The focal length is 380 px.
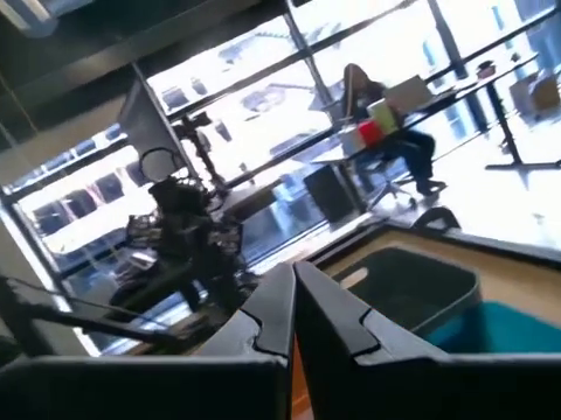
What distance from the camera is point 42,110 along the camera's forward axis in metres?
3.27

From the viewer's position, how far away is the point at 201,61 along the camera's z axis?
366.9 cm

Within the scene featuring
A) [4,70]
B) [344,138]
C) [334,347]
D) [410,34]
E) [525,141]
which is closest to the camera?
[334,347]

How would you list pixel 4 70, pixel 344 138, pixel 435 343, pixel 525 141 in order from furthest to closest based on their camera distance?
1. pixel 525 141
2. pixel 4 70
3. pixel 344 138
4. pixel 435 343

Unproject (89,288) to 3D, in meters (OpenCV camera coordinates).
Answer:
(-1.824, 0.753, 3.522)

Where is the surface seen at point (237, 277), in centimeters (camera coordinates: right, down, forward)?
(-8.9, 13.9, 78.1)

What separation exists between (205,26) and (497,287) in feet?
12.17

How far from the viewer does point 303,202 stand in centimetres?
387.6

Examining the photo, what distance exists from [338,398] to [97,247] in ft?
12.68

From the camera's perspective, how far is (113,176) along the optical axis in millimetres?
3476

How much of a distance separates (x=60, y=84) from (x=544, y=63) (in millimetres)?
4980

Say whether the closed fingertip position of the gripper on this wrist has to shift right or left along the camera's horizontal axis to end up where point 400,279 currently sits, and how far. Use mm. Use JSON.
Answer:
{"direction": "right", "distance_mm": 167}

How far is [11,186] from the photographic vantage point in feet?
10.72

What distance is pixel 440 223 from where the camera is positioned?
71.4cm

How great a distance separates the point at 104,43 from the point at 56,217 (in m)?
1.64

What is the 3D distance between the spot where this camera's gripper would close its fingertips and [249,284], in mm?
695

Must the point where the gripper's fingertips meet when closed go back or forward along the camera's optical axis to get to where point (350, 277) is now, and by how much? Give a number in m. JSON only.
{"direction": "forward", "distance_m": 0.450}

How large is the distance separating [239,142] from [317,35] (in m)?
1.35

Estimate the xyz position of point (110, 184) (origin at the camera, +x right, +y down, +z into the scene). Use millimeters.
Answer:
(-1594, -236, 3476)

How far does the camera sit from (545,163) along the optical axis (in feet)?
9.50

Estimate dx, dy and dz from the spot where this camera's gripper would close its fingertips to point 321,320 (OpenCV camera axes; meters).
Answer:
(0.003, 0.003, -0.035)

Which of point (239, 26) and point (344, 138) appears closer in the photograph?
point (344, 138)

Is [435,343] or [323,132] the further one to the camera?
[323,132]

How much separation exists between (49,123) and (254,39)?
208.8 centimetres

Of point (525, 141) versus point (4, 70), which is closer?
point (4, 70)

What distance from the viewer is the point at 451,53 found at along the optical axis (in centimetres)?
407.5

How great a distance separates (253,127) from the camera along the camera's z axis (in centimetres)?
380.3
